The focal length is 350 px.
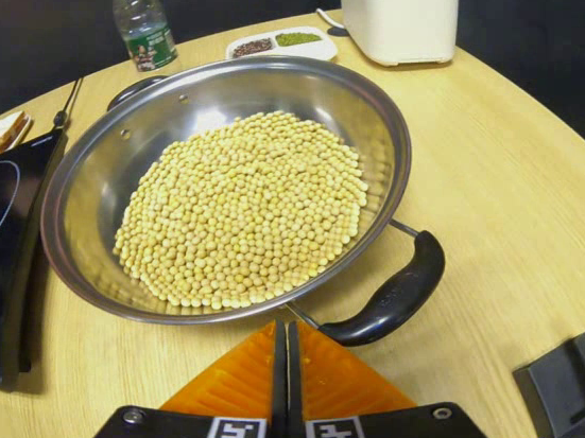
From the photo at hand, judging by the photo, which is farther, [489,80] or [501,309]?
[489,80]

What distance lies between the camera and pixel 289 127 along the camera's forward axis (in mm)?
270

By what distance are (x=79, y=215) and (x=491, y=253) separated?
290mm

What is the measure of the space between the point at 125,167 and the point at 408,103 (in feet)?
0.932

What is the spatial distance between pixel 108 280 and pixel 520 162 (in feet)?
1.097

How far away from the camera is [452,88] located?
0.329 meters

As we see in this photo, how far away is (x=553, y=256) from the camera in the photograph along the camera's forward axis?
0.188 meters

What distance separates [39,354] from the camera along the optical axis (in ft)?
0.614

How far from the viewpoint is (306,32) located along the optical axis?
458mm

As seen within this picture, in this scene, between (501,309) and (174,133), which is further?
(174,133)

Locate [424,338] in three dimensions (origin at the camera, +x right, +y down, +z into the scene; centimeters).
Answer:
(7.5, 8.0, 17.5)

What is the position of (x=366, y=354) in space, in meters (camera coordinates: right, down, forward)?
(0.042, 0.088, 0.175)

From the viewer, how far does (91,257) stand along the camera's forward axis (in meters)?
0.198

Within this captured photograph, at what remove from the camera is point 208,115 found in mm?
286

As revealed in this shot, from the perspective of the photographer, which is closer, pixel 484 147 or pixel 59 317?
pixel 59 317

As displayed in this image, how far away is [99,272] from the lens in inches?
7.55

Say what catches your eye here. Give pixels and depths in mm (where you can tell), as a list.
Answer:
- handle [394, 300]
- pot [224, 188]: 246 mm

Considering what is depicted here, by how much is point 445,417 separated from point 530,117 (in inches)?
13.64
